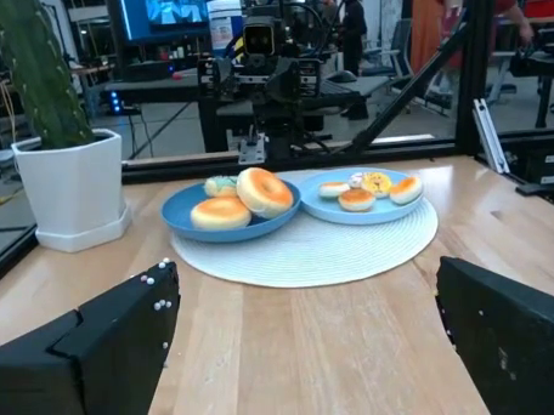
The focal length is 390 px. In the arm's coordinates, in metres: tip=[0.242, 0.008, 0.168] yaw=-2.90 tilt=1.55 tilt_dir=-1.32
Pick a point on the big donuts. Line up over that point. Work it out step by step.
Big donuts: pixel (265, 191)
Going straight down, the gripper lands: below the picture
Offset right in the picture ≈ -0.028 m
Offset up in the picture ≈ 0.405 m
Picture right, in the arm's axes = (cos(yaw), sin(yaw)) = (cos(-2.90), sin(-2.90)) = (-0.971, -0.239)
Picture up, in the arm's axes = (-sin(yaw), cos(yaw)) = (0.239, -0.971)
Move = offset right · picture right + offset up · picture up = -0.028 · (-0.971, -0.239) + 0.405 · (0.239, -0.971) = (0.124, -0.387) m
Goal = tip + move = (0.242, 0.008) + (0.124, -0.387) = (0.366, -0.379) m
Length of the move = √(0.124² + (-0.387)²) = 0.406 m
Lined up before moving (within 0.02 m)? 0.406 ≥ 0.02, so no
